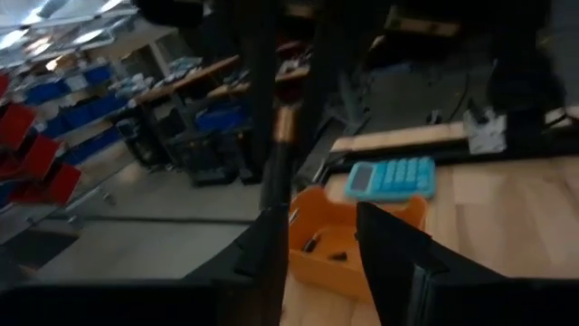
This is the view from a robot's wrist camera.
Question: right of the claw: the battery seen at <289, 122>?
Answer: no

Question: From the fingertips, how far forward (along the gripper axis) is the battery seen at <289, 122>?
Answer: 3.6 centimeters

